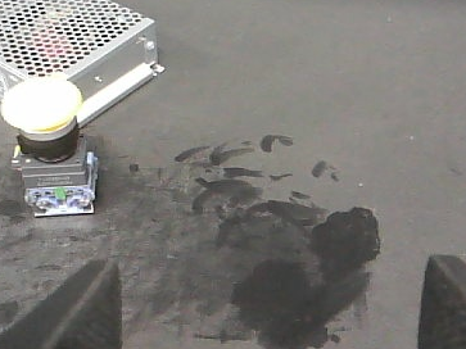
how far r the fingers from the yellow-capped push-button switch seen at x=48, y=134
23 centimeters
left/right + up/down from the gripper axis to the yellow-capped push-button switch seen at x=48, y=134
11 centimeters to the left; 4 centimeters down
